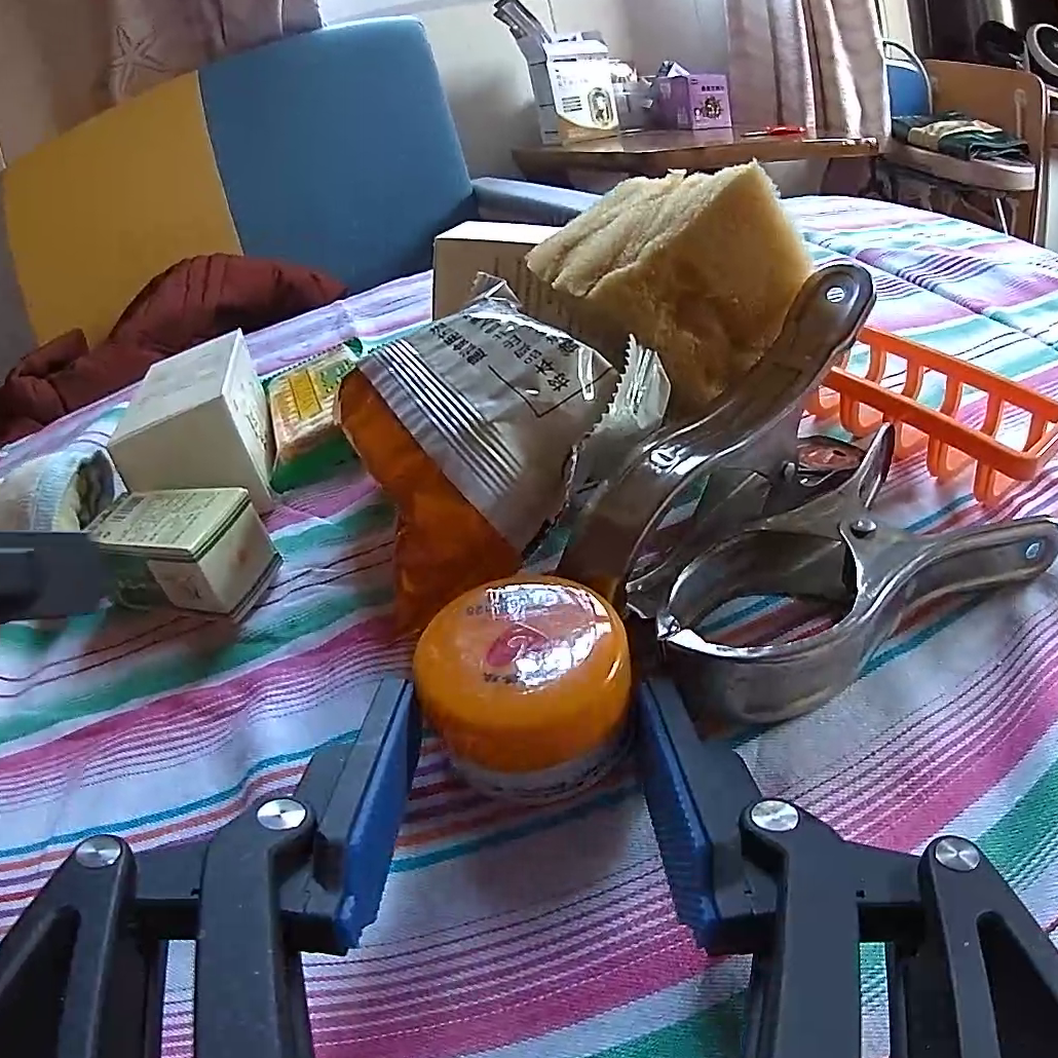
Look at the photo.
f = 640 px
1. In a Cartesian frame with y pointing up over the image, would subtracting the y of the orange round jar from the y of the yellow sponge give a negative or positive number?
positive
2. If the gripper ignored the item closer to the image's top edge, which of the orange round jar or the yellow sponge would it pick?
the orange round jar
